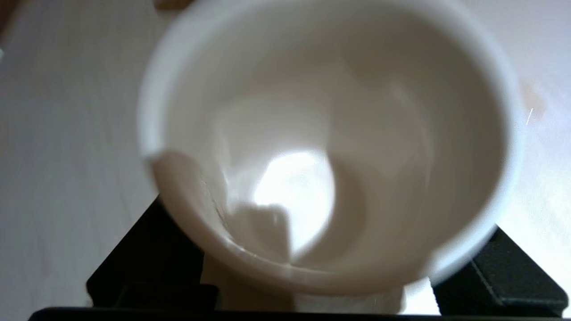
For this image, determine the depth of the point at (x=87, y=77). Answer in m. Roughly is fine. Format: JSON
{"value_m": 0.22}
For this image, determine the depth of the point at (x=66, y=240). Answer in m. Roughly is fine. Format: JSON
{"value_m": 0.17}
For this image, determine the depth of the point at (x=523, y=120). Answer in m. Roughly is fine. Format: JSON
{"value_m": 0.20}
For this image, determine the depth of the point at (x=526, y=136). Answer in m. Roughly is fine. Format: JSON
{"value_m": 0.19}
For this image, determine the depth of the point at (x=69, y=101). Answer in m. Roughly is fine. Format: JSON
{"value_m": 0.21}
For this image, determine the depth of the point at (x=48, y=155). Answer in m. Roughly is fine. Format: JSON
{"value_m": 0.19}
